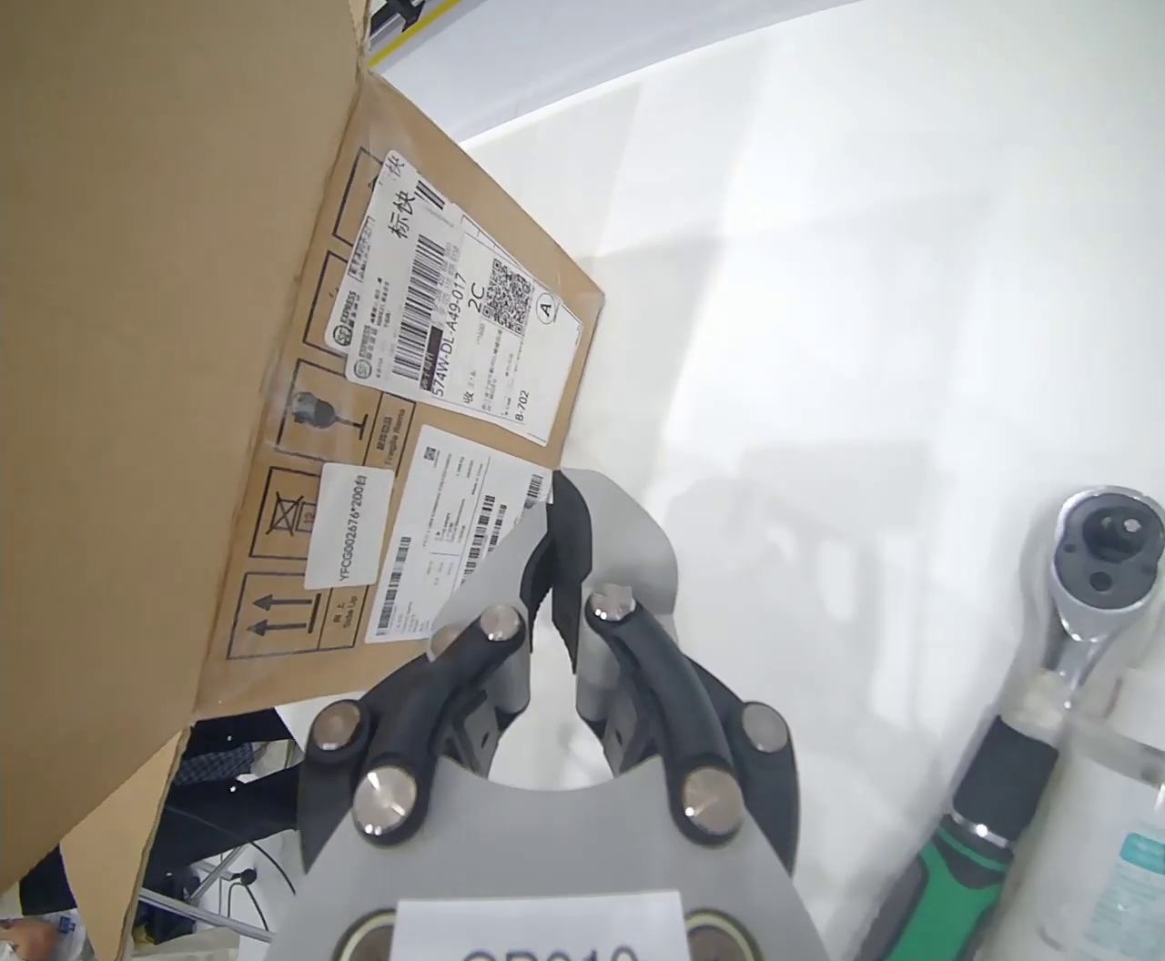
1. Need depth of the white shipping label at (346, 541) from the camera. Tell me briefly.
Maybe 176 mm.
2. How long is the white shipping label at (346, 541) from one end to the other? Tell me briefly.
50 mm.
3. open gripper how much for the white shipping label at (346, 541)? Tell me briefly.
Looks like 28 mm.
